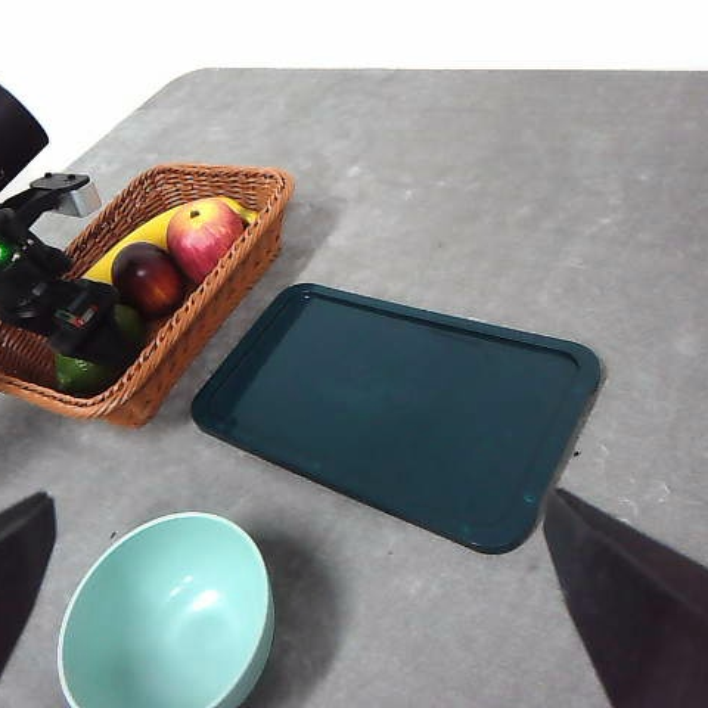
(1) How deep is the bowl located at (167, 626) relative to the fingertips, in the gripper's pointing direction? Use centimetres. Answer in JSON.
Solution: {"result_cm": 21}
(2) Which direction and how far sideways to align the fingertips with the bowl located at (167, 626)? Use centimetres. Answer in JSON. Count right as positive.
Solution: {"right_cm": -8}
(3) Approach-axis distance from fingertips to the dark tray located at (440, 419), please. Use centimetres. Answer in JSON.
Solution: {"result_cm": 30}
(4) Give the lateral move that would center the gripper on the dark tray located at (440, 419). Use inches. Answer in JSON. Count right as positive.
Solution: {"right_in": 4}
